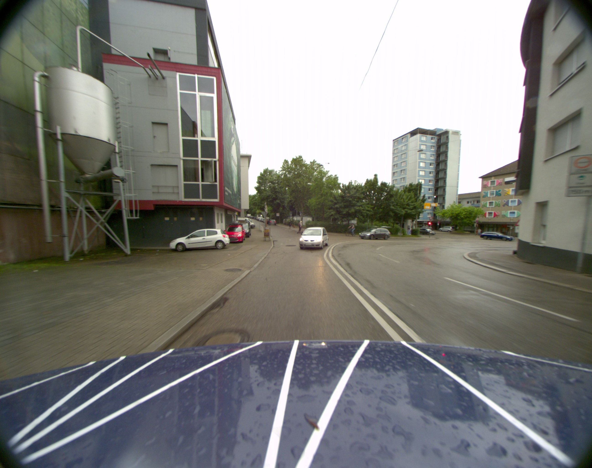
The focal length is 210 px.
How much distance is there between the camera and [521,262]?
9.84 m

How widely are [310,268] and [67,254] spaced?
12.0m

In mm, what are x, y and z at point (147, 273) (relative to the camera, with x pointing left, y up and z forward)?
(5699, -1395, 7902)

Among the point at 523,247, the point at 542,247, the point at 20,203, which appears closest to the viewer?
the point at 542,247

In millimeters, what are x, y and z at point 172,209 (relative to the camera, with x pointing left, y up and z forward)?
(9800, 2062, 16292)

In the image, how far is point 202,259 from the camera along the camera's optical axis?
37.2 feet

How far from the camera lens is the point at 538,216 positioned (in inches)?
395

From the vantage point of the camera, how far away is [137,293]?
205 inches

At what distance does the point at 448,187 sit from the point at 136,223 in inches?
3201

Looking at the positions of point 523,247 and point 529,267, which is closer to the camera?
point 529,267

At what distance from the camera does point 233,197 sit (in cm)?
2130

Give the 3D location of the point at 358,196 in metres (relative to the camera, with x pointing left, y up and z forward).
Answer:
(-10.14, 6.60, 34.45)

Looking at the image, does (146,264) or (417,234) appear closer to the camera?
(146,264)

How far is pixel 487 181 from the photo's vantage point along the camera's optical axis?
56.4 metres

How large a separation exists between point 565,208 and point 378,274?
8.10 meters

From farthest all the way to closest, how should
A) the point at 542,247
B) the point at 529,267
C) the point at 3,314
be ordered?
the point at 542,247
the point at 529,267
the point at 3,314

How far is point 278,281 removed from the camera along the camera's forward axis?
6.66m

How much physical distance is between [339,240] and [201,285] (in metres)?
17.4

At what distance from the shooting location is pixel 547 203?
9.64 metres

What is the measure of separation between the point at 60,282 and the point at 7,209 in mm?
6261

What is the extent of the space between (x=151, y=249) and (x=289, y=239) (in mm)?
13353

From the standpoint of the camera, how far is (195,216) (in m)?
16.6

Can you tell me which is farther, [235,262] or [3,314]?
[235,262]
